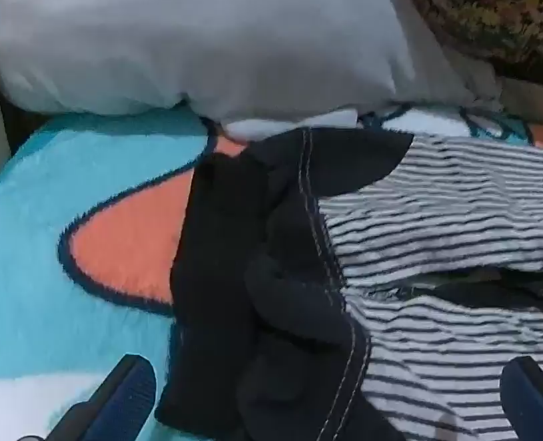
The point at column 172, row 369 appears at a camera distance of 17.9 centimetres.
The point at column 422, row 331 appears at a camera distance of 18.4 centimetres.
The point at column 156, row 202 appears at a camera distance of 25.8 centimetres.
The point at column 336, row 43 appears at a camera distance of 26.8 centimetres.
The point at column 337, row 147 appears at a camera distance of 27.4 centimetres.
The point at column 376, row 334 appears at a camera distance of 18.5 centimetres.
